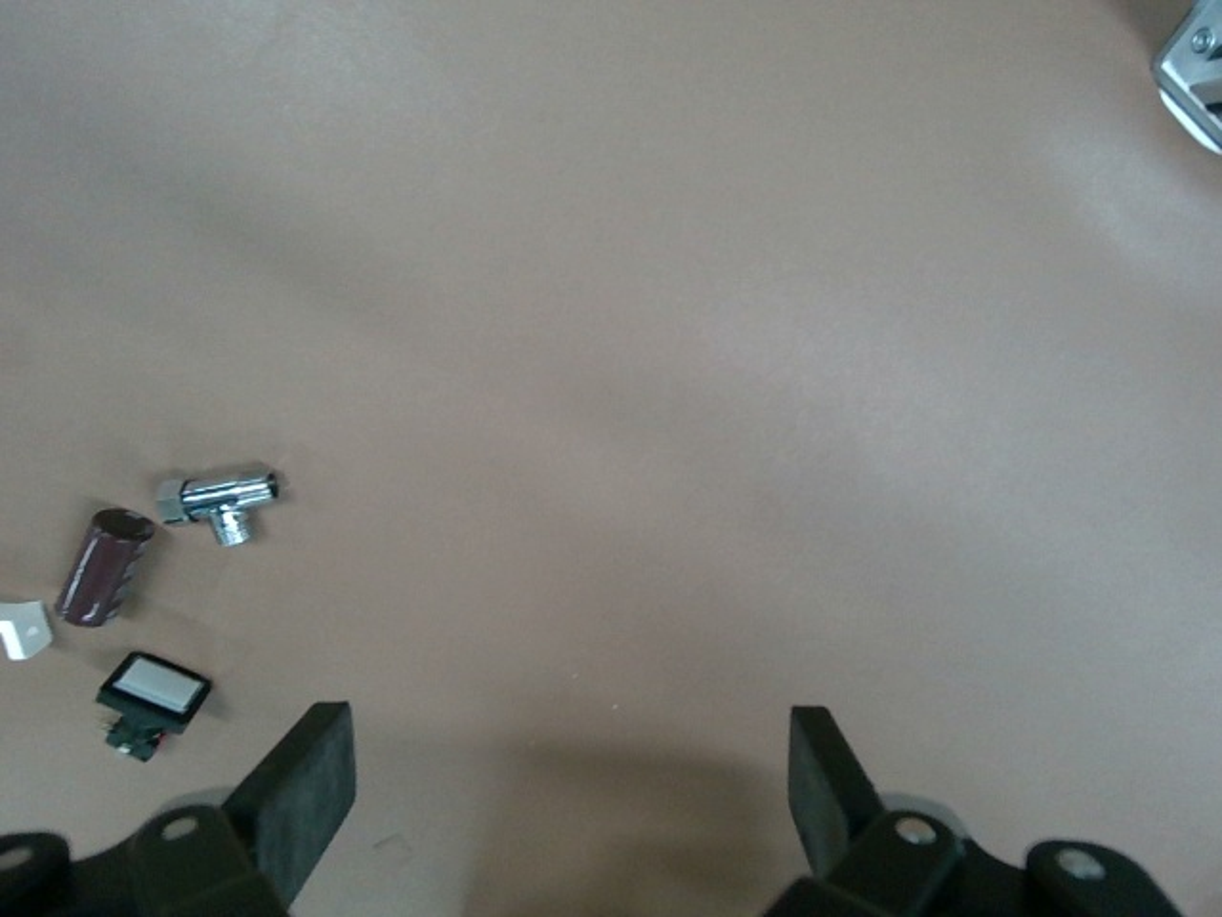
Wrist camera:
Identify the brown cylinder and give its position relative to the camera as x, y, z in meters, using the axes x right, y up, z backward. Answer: (-0.273, -0.052, -0.392)
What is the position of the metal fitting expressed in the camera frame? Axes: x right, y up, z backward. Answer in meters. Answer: (-0.212, -0.019, -0.394)
